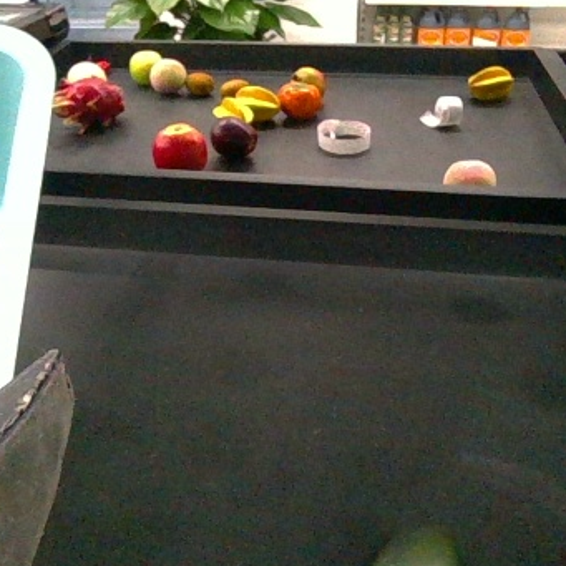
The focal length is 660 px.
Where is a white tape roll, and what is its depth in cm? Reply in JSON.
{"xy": [344, 136], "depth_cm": 120.9}
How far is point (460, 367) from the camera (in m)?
0.717
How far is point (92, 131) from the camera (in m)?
1.273
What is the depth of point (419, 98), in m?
1.396
